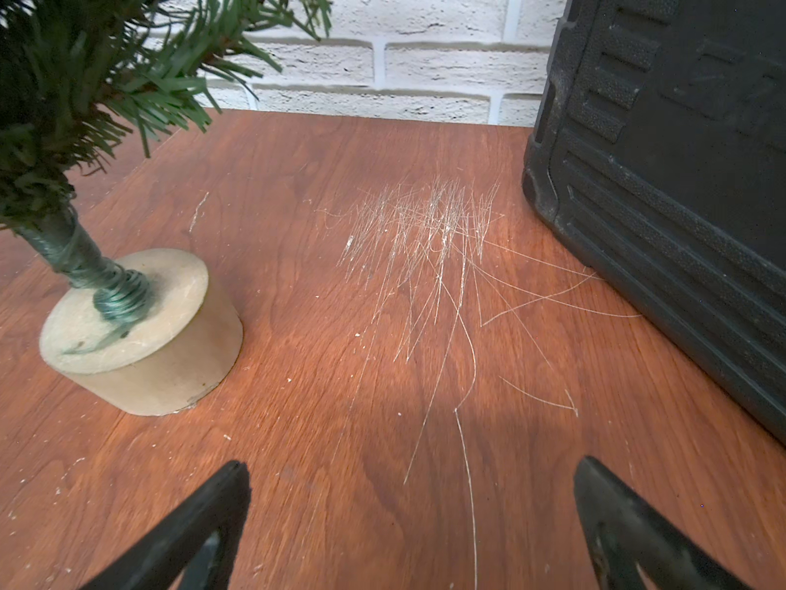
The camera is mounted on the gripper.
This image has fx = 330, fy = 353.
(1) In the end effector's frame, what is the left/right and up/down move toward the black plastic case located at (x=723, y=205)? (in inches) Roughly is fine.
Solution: 5 inches right; 2 inches up
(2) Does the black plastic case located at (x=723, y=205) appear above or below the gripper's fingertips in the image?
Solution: above
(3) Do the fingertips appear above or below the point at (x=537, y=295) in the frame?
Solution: below
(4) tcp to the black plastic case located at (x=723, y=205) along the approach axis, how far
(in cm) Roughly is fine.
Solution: about 9 centimeters
